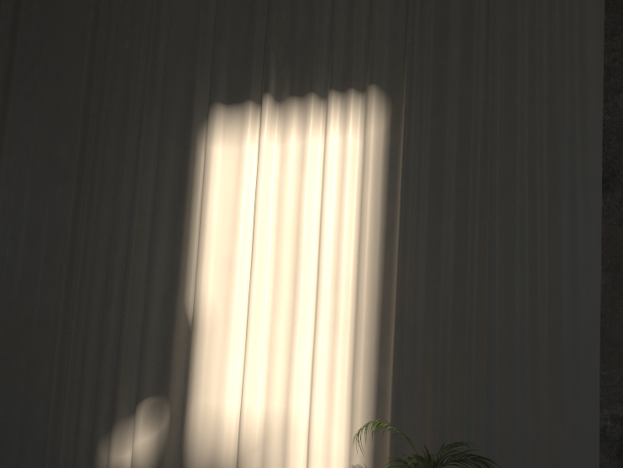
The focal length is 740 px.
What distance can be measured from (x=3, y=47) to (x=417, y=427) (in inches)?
247

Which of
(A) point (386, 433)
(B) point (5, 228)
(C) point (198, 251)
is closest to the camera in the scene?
(A) point (386, 433)

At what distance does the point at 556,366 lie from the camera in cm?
565

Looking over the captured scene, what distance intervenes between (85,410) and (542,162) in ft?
15.8

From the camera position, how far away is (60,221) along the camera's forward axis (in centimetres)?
784

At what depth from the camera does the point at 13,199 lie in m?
8.13

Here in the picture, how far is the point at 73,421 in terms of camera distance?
7163 millimetres

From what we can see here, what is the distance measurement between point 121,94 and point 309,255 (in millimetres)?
2834

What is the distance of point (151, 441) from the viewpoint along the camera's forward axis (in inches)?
266

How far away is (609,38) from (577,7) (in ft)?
1.19

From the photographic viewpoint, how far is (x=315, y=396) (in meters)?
6.26

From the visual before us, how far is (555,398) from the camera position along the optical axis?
5596 millimetres

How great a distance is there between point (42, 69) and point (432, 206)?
15.4 ft

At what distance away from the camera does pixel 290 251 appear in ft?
22.3

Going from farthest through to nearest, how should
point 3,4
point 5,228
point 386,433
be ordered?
point 3,4, point 5,228, point 386,433

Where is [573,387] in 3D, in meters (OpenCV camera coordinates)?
(2.03, 1.17, 5.57)

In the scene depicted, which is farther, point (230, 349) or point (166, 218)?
point (166, 218)

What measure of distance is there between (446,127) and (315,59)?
1.47 m

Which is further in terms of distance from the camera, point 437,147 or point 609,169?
point 437,147

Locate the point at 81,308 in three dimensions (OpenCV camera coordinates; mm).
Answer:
(-2331, 753, 7452)

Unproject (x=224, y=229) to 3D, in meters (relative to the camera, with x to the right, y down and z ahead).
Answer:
(-0.82, -0.03, 7.10)

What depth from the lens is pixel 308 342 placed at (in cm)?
652
